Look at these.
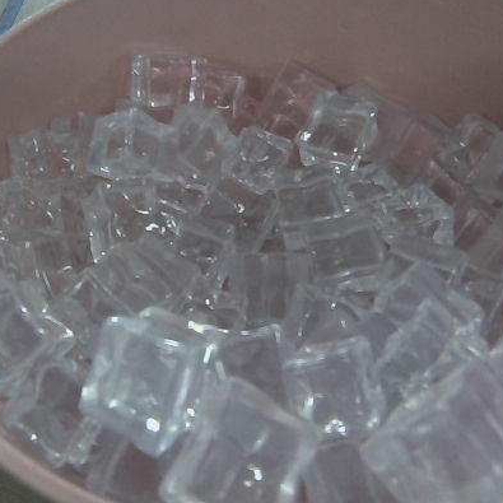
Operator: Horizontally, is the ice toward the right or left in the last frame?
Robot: left
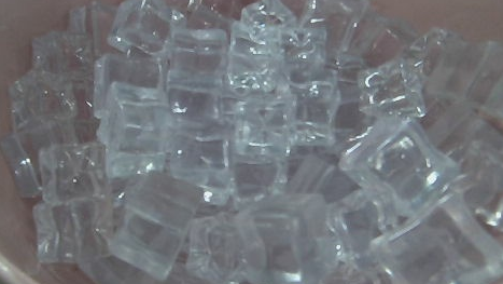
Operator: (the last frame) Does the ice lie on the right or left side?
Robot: left
